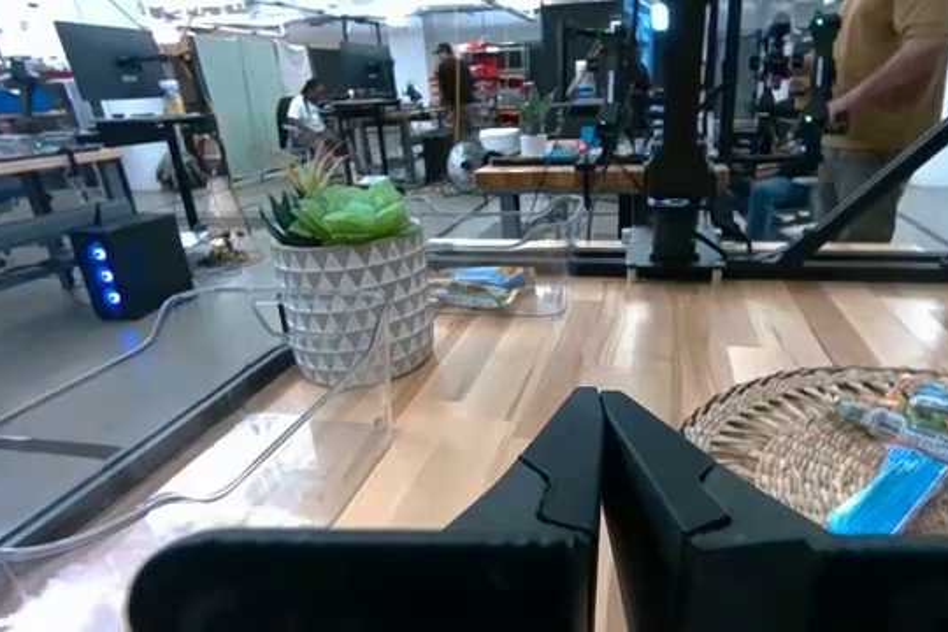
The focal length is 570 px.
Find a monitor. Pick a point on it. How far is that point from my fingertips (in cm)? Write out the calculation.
Where the fingertips would meet: pixel (607, 420), depth ≈ 11.0 cm
Monitor: pixel (116, 60), depth ≈ 365.8 cm
Forward = object depth - fingertip depth = 365.8 - 11.0 = 354.8 cm
Right of the fingertips ≈ -286.1 cm
Down from the fingertips ≈ -171.6 cm
Total distance = √(forward² + right² + down²) = √(354.8² + (-286.1)² + (-171.6)²) = 487.0 cm
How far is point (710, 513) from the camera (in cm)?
6.1
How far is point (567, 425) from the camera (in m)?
0.086
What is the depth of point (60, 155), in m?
3.161
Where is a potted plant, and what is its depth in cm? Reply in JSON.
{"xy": [350, 244], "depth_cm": 46.1}
